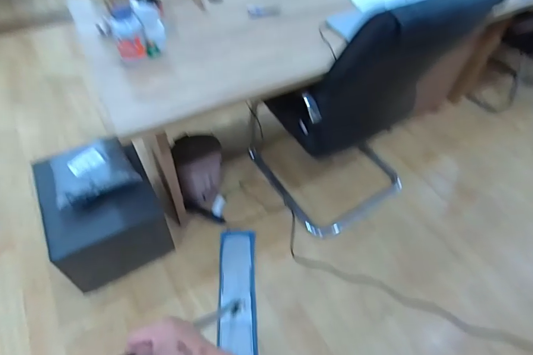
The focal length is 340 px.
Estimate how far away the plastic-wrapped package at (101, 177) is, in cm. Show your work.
Edges: (56, 205), (141, 176)
Real size: about 30.9 cm
Size in the image = sqrt((141 - 56)^2 + (205 - 176)^2) = 90 px
Depth = focal length * real size / size in the image = 340 * 30.9 / 90 = 116.7 cm
